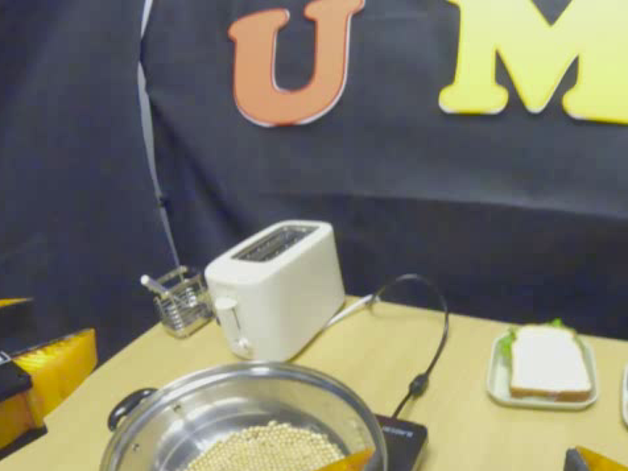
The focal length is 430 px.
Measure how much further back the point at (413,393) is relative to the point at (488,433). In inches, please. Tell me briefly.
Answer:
3 inches.
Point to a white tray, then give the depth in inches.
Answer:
(499,383), 19 inches
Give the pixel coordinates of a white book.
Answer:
I can't answer that: there isn't a white book in the photo.
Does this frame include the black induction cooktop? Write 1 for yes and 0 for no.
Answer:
1
